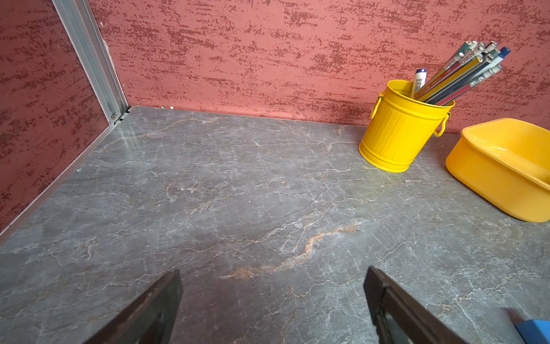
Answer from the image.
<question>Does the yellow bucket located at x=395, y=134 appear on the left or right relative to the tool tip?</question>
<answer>right</answer>
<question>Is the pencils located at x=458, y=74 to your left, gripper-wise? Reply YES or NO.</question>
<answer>NO</answer>
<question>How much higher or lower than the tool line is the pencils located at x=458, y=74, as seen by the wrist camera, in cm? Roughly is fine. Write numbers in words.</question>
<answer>eight centimetres up</answer>
